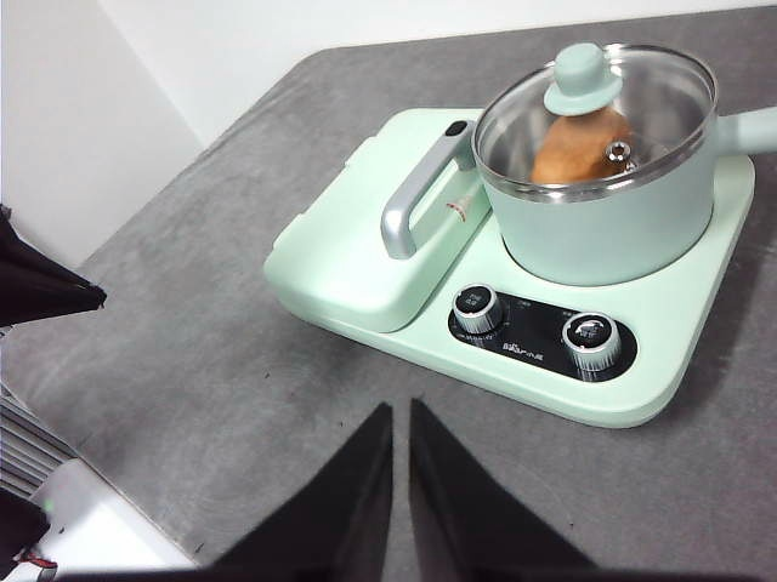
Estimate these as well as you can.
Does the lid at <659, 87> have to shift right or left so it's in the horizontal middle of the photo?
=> Left
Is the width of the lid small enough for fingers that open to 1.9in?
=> No
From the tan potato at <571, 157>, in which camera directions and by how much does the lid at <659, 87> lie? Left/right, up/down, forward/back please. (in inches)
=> Right 2.3in, up 1.8in, forward 0.1in
